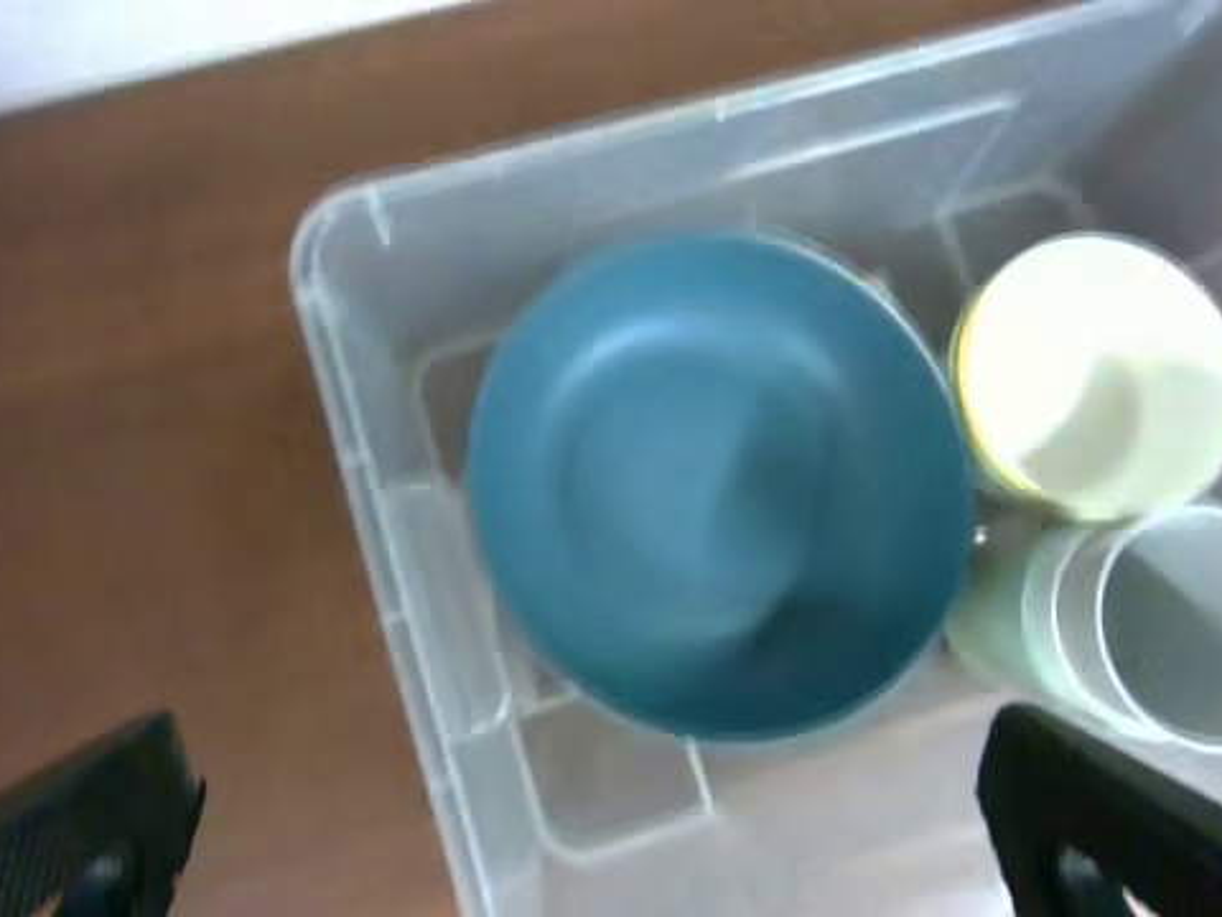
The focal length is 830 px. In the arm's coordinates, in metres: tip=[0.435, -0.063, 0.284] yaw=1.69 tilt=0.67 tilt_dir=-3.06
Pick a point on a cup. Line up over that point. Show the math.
Cup: pixel (1205, 625)
Going straight down, the gripper lands at: (572, 673)
Error right in the picture ≈ 0.227 m
Error up in the picture ≈ 0.020 m
Picture right, in the arm's axes = (cos(yaw), sin(yaw)) = (cos(1.69), sin(1.69)) = (-0.119, 0.993)
Picture up, in the arm's axes = (-sin(yaw), cos(yaw)) = (-0.993, -0.119)
Move = error right * picture right + error up * picture up = 0.227 * (-0.119, 0.993) + 0.020 * (-0.993, -0.119) = (-0.047, 0.223) m
Goal = tip + move = (0.435, -0.063) + (-0.047, 0.223) = (0.388, 0.160) m
Distance to move = sqrt((-0.047)^2 + 0.223^2) = 0.228 m
Lined up already (within 0.02 m)? 0.228 >= 0.02, so no
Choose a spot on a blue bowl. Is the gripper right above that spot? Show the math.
Blue bowl: pixel (714, 485)
Going straight down, the gripper lands at: (572, 673)
Error right in the picture ≈ 0.062 m
Error up in the picture ≈ 0.080 m
Picture right, in the arm's axes = (cos(yaw), sin(yaw)) = (cos(1.69), sin(1.69)) = (-0.119, 0.993)
Picture up, in the arm's axes = (-sin(yaw), cos(yaw)) = (-0.993, -0.119)
Move = error right * picture right + error up * picture up = 0.062 * (-0.119, 0.993) + 0.080 * (-0.993, -0.119) = (-0.087, 0.052) m
Goal = tip + move = (0.435, -0.063) + (-0.087, 0.052) = (0.348, -0.011) m
Distance to move = sqrt((-0.087)^2 + 0.052^2) = 0.101 m
Lined up (within 0.02 m)? 0.101 >= 0.02, so no
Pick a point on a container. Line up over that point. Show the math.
Container: pixel (350, 235)
Going straight down, the gripper lands at: (572, 673)
Error right in the picture ≈ -0.078 m
Error up in the picture ≈ 0.144 m
Picture right, in the arm's axes = (cos(yaw), sin(yaw)) = (cos(1.69), sin(1.69)) = (-0.119, 0.993)
Picture up, in the arm's axes = (-sin(yaw), cos(yaw)) = (-0.993, -0.119)
Move = error right * picture right + error up * picture up = -0.078 * (-0.119, 0.993) + 0.144 * (-0.993, -0.119) = (-0.134, -0.095) m
Goal = tip + move = (0.435, -0.063) + (-0.134, -0.095) = (0.301, -0.158) m
Distance to move = sqrt((-0.134)^2 + (-0.095)^2) = 0.164 m
Lined up already (within 0.02 m)? 0.164 >= 0.02, so no
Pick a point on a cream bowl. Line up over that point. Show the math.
Cream bowl: pixel (1101, 370)
Going straight down, the gripper lands at: (572, 673)
Error right in the picture ≈ 0.249 m
Error up in the picture ≈ 0.140 m
Picture right, in the arm's axes = (cos(yaw), sin(yaw)) = (cos(1.69), sin(1.69)) = (-0.119, 0.993)
Picture up, in the arm's axes = (-sin(yaw), cos(yaw)) = (-0.993, -0.119)
Move = error right * picture right + error up * picture up = 0.249 * (-0.119, 0.993) + 0.140 * (-0.993, -0.119) = (-0.169, 0.231) m
Goal = tip + move = (0.435, -0.063) + (-0.169, 0.231) = (0.266, 0.168) m
Distance to move = sqrt((-0.169)^2 + 0.231^2) = 0.286 m
Lined up already (within 0.02 m)? 0.286 >= 0.02, so no
